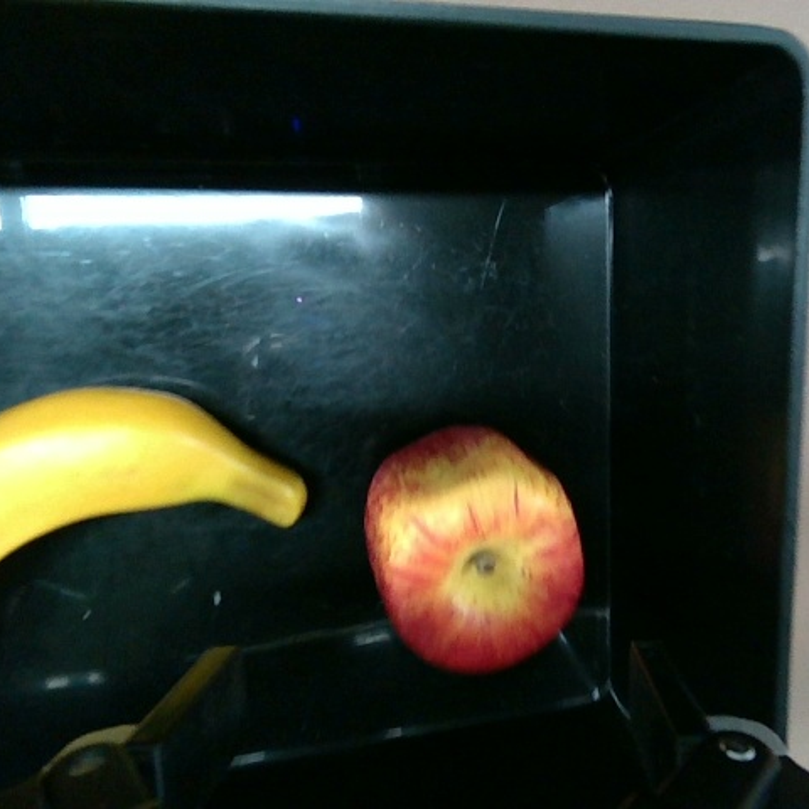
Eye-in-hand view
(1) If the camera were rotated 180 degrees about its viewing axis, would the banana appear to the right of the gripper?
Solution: Yes.
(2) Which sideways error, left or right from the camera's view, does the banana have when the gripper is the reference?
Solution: Left.
